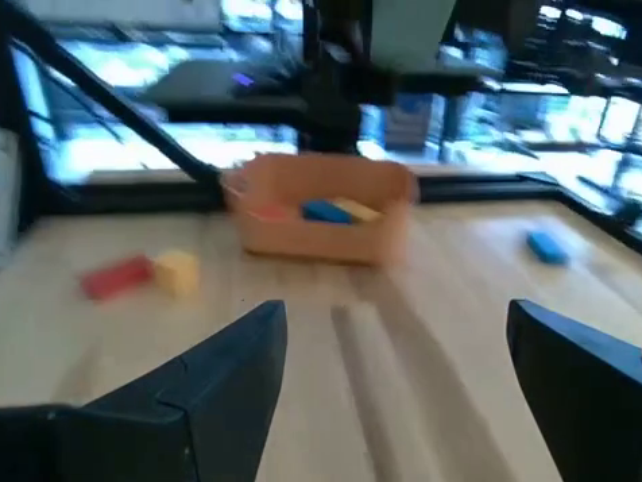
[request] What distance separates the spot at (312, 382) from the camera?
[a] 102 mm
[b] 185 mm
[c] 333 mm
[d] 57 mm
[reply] c
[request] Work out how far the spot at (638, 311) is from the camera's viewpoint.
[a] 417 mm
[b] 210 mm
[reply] a
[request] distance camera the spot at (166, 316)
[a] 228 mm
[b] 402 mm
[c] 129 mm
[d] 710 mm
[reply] b
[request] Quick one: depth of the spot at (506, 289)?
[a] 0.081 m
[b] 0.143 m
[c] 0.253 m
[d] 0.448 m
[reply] d
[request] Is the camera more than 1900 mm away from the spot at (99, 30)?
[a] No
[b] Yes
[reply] b
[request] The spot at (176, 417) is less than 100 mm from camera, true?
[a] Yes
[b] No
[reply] a
